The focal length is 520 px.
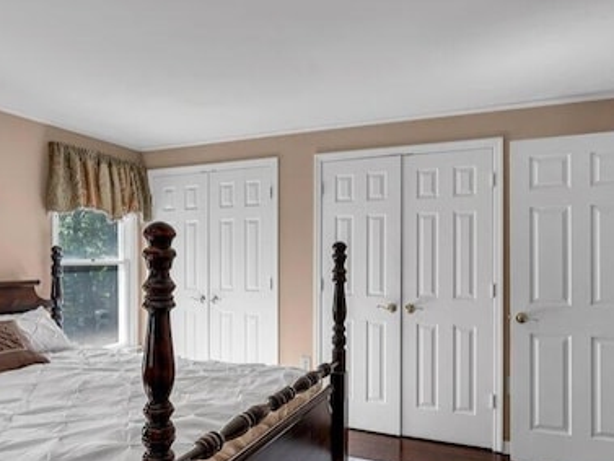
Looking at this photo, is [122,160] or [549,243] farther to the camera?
[122,160]

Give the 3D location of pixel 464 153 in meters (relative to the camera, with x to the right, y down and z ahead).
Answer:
(1.11, -0.54, 3.80)

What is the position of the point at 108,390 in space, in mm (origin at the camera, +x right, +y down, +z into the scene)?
(-934, 747, 2391)

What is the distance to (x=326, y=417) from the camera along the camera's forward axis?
111 inches

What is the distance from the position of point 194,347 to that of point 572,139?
3.39m

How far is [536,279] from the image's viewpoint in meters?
3.44

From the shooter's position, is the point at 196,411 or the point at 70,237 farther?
the point at 70,237

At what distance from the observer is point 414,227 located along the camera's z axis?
391 cm

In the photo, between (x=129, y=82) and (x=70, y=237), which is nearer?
(x=129, y=82)

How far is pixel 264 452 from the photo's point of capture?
1.99 metres

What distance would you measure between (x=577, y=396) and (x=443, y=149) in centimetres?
181

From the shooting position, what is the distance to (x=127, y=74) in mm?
2911

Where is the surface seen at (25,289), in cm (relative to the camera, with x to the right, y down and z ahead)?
(-198, 41, 354)

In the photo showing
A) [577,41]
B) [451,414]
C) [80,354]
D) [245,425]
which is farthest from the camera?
[451,414]

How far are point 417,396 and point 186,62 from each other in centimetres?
280

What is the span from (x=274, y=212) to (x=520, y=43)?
2.32 meters

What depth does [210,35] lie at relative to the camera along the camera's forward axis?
242 cm

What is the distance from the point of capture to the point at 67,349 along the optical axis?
329 cm

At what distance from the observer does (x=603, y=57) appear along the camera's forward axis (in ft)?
9.34

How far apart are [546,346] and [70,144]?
3752 mm

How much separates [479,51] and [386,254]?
169 centimetres

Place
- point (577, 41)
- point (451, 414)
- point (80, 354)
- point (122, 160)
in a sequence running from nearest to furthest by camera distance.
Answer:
point (577, 41) < point (80, 354) < point (451, 414) < point (122, 160)

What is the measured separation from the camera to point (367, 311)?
404 cm
